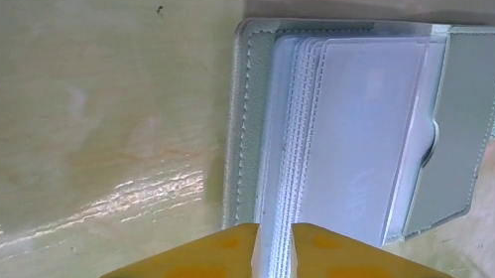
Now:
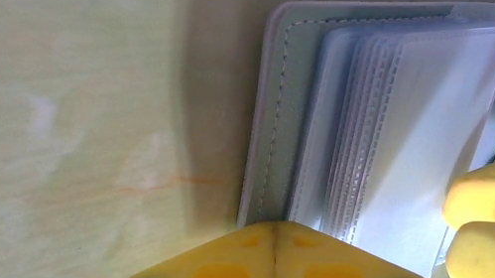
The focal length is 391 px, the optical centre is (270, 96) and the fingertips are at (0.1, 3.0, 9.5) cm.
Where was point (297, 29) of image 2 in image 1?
[256, 36]
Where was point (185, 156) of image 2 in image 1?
[174, 134]
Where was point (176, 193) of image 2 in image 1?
[167, 162]
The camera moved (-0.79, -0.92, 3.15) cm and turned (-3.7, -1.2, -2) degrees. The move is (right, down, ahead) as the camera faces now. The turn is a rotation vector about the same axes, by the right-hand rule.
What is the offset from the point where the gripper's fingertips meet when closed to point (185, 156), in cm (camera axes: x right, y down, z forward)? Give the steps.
In image 1: (174, 134)
Lens distortion: small
Corrected for the turn = (174, 134) rotated by (3.7, 1.2, 2) degrees = (182, 105)
Shift in y = 105 - 156 = -51 px
Pixels from centre = 105 - 96 = 9 px
Depth = (focal length * move down - pixels from centre * move ahead) / shift = (391 * (-0.92) - 9 * 3.15) / (-51) = (-359.72 - 28.35) / (-51) = -388.07 / (-51) = 7.6 cm
Right of the camera = (x - centre x) * depth / focal length = (185 - 270) * 7.6 / 391 = -1.7 cm
Down from the camera = (y - centre y) * depth / focal length = (156 - 96) * 7.6 / 391 = 1.2 cm
Offset = (right, down, depth) - fingertips = (-1.7, 1.2, 7.6) - (0.1, 3.0, 9.5) = (-1.8, -1.8, -1.9) cm
Between the fingers? no
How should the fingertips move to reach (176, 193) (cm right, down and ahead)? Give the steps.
In image 1: (167, 162)
Lens distortion: small
Corrected for the turn = (167, 162) rotated by (3.7, 1.2, 2) degrees = (175, 133)
Shift in y = 133 - 193 = -60 px
Pixels from centre = 133 - 96 = 37 px
Depth = (focal length * move down - pixels from centre * move ahead) / shift = (391 * (-0.92) - 37 * 3.15) / (-60) = (-359.72 - 116.55) / (-60) = -476.27 / (-60) = 7.9 cm
Right of the camera = (x - centre x) * depth / focal length = (176 - 270) * 7.9 / 391 = -1.9 cm
Down from the camera = (y - centre y) * depth / focal length = (193 - 96) * 7.9 / 391 = 2.0 cm
Offset = (right, down, depth) - fingertips = (-1.9, 2.0, 7.9) - (0.1, 3.0, 9.5) = (-2.0, -1.0, -1.6) cm
Between the fingers? maybe
